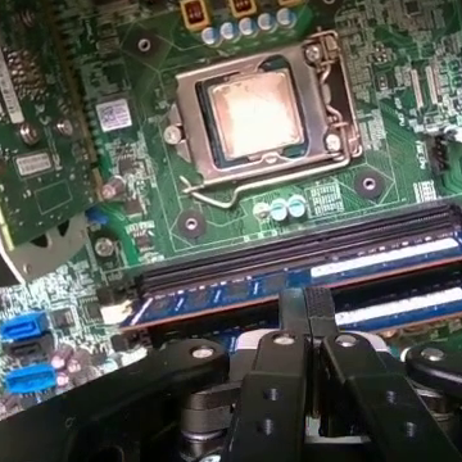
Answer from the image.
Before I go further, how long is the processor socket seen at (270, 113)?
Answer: 7.3 centimeters
